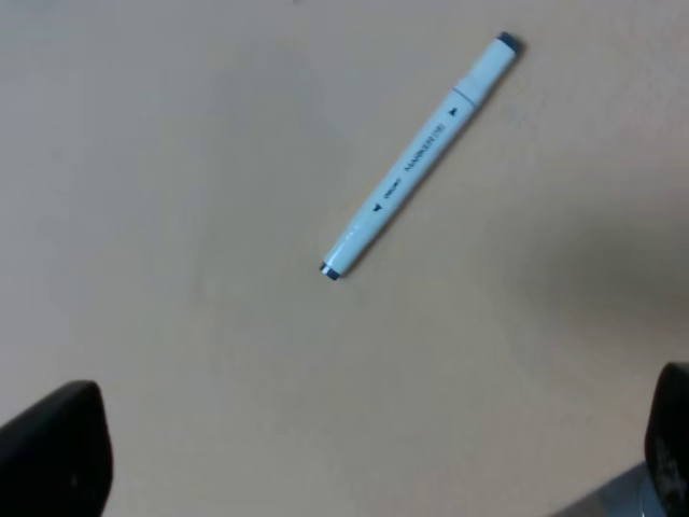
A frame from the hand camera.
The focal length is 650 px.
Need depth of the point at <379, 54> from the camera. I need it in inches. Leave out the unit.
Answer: 13.4
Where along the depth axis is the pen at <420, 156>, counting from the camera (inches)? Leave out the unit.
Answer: 13.0
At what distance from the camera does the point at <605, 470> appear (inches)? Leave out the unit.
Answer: 13.6
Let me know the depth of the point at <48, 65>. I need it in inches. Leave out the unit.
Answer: 14.3
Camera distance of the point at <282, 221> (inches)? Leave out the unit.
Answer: 13.9
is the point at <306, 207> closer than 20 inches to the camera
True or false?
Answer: true
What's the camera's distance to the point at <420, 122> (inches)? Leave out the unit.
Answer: 13.4
